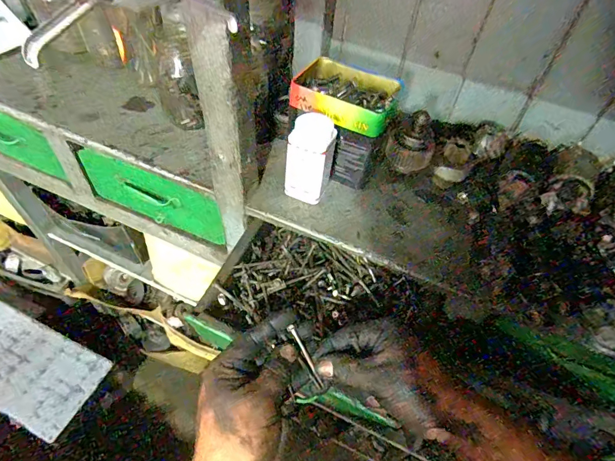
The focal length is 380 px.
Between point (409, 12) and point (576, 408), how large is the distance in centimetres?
54.9

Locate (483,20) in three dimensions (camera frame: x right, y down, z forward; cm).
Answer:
(21.9, -26.1, 47.5)

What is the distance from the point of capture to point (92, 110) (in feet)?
1.947

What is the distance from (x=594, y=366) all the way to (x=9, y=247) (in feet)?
5.053

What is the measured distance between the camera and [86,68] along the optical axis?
0.651m

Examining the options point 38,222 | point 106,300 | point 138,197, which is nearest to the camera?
point 138,197

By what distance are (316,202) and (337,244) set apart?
68 mm

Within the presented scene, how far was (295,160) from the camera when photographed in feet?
1.515

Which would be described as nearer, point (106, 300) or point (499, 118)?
point (499, 118)

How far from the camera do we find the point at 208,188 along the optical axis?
0.509 meters

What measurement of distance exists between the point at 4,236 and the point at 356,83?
1300 mm

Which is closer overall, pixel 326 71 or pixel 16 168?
pixel 326 71

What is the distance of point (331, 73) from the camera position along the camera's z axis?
1.698ft

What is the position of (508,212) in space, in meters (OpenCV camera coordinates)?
(0.250, -0.022, 0.475)

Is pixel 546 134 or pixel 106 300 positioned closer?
pixel 546 134

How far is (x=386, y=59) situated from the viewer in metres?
0.546

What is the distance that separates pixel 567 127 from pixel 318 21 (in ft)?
1.206

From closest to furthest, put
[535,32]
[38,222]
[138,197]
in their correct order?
[535,32], [138,197], [38,222]

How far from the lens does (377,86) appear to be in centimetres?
50.0

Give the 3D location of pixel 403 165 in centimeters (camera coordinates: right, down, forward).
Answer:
(13.0, -8.9, 51.9)

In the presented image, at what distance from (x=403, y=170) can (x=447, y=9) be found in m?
0.205

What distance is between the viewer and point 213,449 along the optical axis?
0.954ft

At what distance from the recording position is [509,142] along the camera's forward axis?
532 mm
